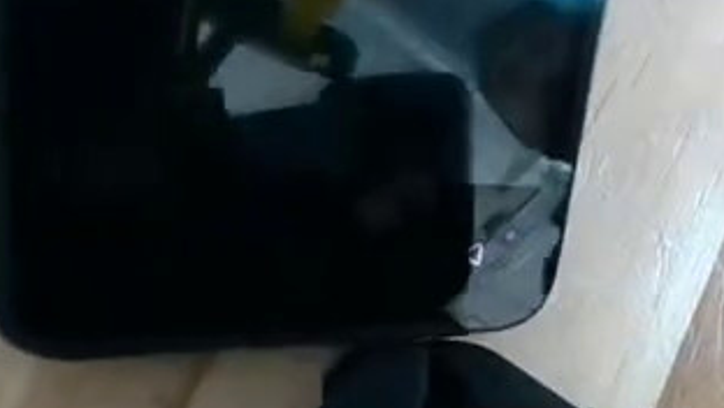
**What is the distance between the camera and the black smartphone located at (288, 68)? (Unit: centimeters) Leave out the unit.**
8

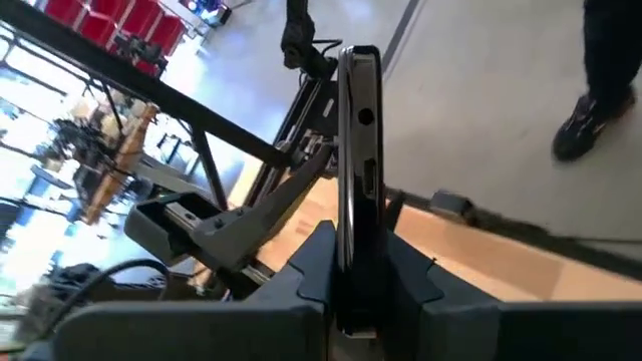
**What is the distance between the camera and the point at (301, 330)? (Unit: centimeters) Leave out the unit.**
4

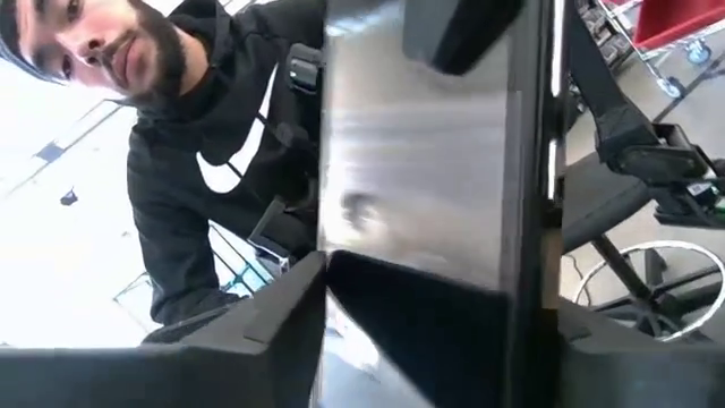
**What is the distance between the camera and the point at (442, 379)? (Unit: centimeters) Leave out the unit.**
8

